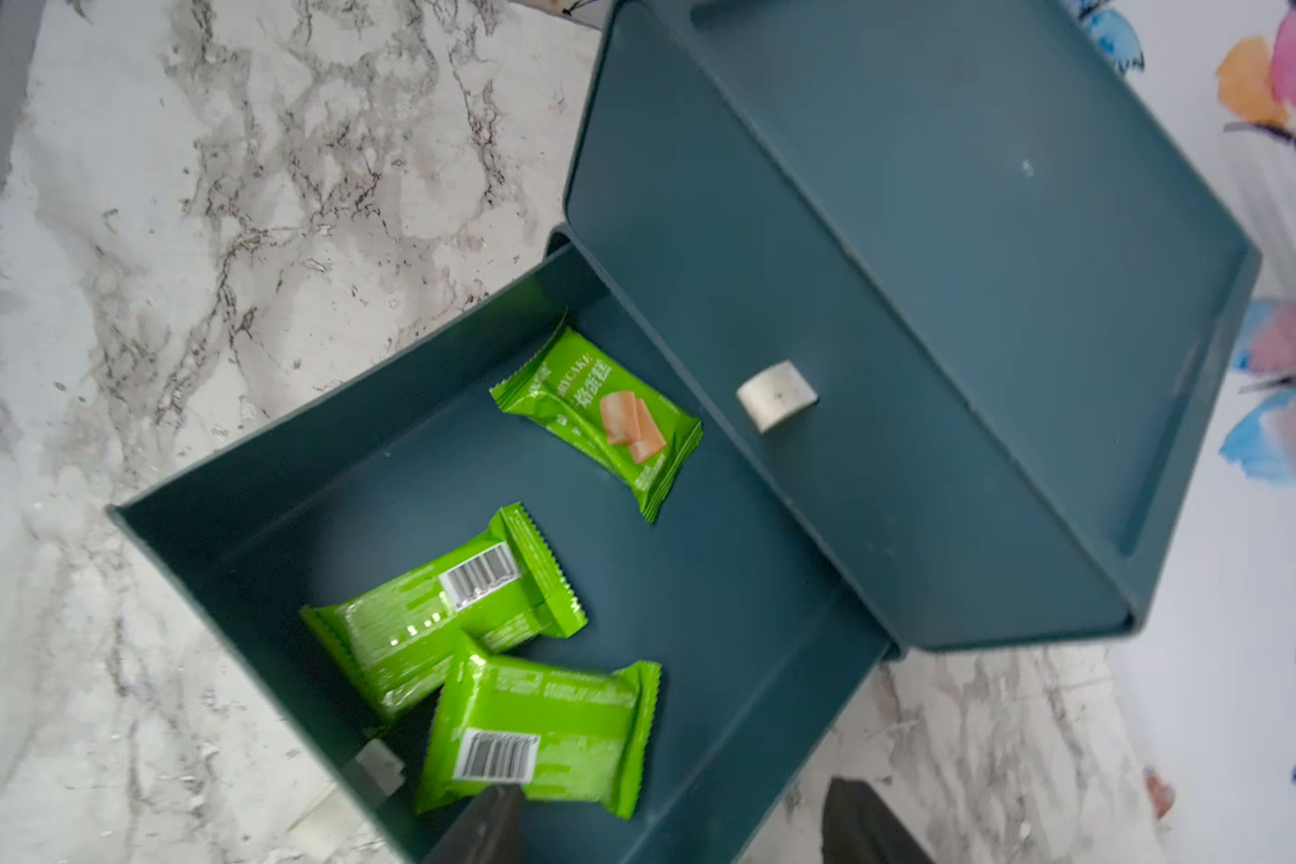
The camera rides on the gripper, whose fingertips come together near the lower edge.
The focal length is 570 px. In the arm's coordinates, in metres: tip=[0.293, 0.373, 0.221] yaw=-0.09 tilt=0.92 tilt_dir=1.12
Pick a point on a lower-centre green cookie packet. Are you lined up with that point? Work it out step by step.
Lower-centre green cookie packet: pixel (538, 727)
Where the gripper would land if it went straight down: (521, 778)
Error right in the picture ≈ 0.004 m
Error up in the picture ≈ 0.015 m
Picture right, in the arm's axes = (cos(yaw), sin(yaw)) = (cos(-0.09), sin(-0.09)) = (0.996, -0.090)
Picture up, in the arm's axes = (-sin(yaw), cos(yaw)) = (0.090, 0.996)
Move = error right × picture right + error up × picture up = 0.004 × (0.996, -0.090) + 0.015 × (0.090, 0.996) = (0.005, 0.015) m
New position = tip + move = (0.293, 0.373) + (0.005, 0.015) = (0.298, 0.388) m
Length of the move = √(0.005² + 0.015²) = 0.016 m
Lined up (within 0.02 m)? 0.016 < 0.02, so yes
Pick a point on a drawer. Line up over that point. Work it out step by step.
Drawer: pixel (390, 489)
Where the gripper would land if it went straight down: (521, 778)
Error right in the picture ≈ -0.056 m
Error up in the picture ≈ 0.094 m
Picture right, in the arm's axes = (cos(yaw), sin(yaw)) = (cos(-0.09), sin(-0.09)) = (0.996, -0.090)
Picture up, in the arm's axes = (-sin(yaw), cos(yaw)) = (0.090, 0.996)
Move = error right × picture right + error up × picture up = -0.056 × (0.996, -0.090) + 0.094 × (0.090, 0.996) = (-0.047, 0.099) m
New position = tip + move = (0.293, 0.373) + (-0.047, 0.099) = (0.246, 0.472) m
Length of the move = √((-0.047)² + 0.099²) = 0.110 m
Lined up before the move (within 0.02 m)? 0.110 ≥ 0.02, so no
